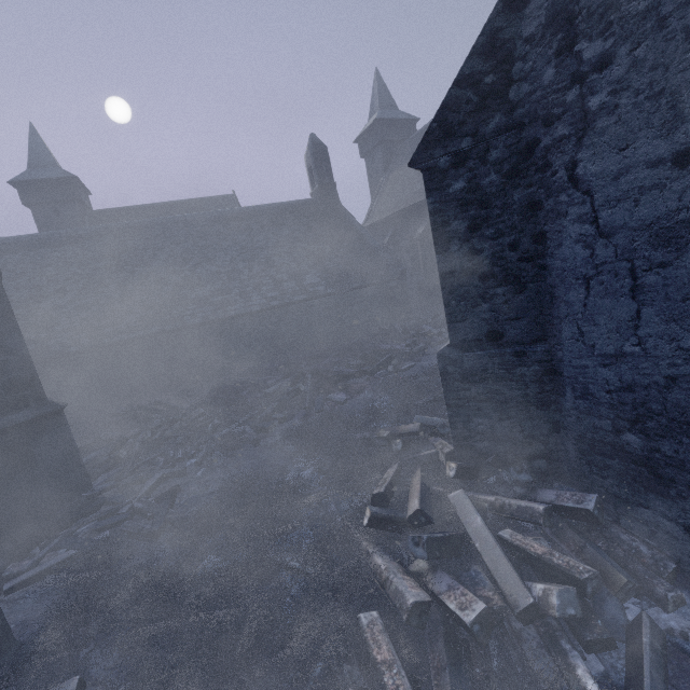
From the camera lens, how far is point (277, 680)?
10.2ft

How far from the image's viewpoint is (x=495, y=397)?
15.3 ft

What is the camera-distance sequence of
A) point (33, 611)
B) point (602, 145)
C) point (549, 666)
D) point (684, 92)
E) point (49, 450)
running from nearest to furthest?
point (684, 92), point (549, 666), point (602, 145), point (33, 611), point (49, 450)

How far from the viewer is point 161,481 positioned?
756 centimetres

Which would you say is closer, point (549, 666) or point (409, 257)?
point (549, 666)

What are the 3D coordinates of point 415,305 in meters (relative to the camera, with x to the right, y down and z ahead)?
(5.35, -2.98, 26.12)

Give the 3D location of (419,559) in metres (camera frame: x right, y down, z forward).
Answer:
(0.76, 2.18, 3.52)

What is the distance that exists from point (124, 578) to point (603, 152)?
745cm

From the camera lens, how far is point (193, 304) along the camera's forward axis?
16.5 metres

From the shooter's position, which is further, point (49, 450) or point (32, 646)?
point (49, 450)

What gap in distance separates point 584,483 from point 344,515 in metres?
3.22

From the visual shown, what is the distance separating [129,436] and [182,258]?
11.7 metres

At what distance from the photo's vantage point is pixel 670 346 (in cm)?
309

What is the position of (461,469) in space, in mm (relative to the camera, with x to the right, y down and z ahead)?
(1677, 1785, 4945)

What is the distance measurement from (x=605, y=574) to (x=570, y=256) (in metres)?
3.20

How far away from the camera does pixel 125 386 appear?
1506 centimetres

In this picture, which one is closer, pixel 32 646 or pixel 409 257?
pixel 32 646

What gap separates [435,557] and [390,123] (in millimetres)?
33379

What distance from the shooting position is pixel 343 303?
18.6 m

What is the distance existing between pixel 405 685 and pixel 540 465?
3100mm

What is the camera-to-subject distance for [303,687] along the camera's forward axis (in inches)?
119

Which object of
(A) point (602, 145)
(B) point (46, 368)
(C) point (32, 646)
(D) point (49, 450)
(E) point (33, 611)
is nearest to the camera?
(A) point (602, 145)

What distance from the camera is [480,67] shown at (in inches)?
148
